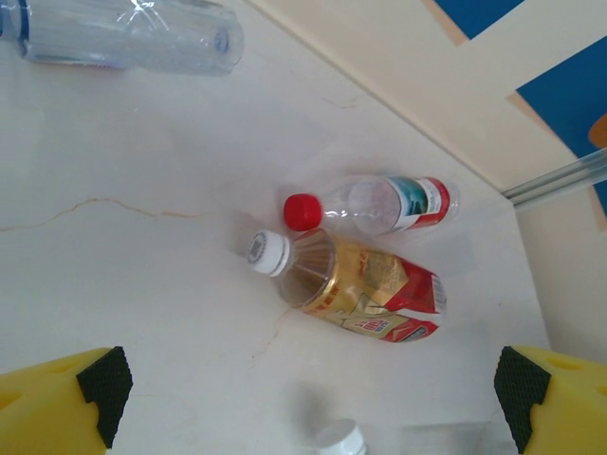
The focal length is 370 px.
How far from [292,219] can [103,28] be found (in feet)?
0.616

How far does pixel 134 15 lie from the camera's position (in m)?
0.252

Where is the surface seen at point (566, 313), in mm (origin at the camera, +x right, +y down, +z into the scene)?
(463, 153, 651)

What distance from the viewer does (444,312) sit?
32.6 cm

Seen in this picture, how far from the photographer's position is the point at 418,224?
0.389 meters

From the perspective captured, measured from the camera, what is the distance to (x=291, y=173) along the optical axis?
36.1 cm

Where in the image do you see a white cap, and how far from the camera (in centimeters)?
(341, 437), 23.9 centimeters

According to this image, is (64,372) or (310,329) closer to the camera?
(64,372)

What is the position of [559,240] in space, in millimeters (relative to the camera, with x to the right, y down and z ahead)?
(482, 25, 699)

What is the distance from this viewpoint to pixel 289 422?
0.872 ft

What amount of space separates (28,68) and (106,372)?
9.56 inches

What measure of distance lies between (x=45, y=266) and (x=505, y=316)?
1.849ft

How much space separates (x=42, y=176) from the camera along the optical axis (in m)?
0.221

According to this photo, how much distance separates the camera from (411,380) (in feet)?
1.193

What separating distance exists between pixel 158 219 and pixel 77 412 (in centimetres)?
19.6

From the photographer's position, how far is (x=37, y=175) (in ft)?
0.719

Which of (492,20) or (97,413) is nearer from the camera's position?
(97,413)

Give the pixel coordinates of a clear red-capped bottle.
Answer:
(378, 204)

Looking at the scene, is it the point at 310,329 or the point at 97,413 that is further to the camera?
the point at 310,329
